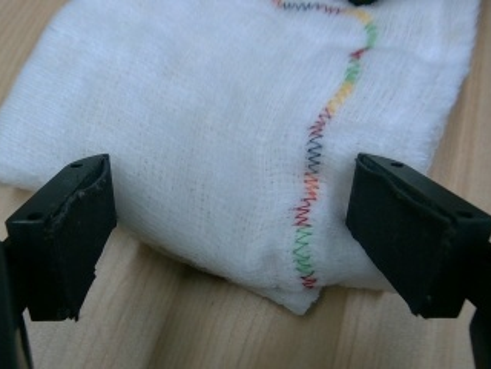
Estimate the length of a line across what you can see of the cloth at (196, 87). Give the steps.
Physical size ≈ 12.2 cm
Edges: (43, 32), (424, 170)
Size in the image = √((424 − 43)² + (170 − 32)²) = 405 px
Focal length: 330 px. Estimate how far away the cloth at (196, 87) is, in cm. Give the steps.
Distance from the camera = focal length × physical size / size in the image = 330 × 12.2 / 405 = 9.9 cm
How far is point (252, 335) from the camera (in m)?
0.103
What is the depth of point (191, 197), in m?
0.098
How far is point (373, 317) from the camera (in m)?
0.103
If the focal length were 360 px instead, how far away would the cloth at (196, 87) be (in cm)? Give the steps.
Distance from the camera = focal length × physical size / size in the image = 360 × 12.2 / 405 = 10.8 cm
